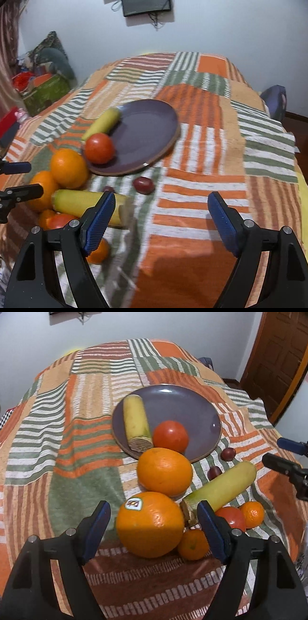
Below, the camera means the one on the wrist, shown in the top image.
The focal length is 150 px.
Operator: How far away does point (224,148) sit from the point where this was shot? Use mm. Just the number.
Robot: 199
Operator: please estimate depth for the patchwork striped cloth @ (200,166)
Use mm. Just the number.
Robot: 199
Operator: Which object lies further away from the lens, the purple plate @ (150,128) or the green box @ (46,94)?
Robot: green box
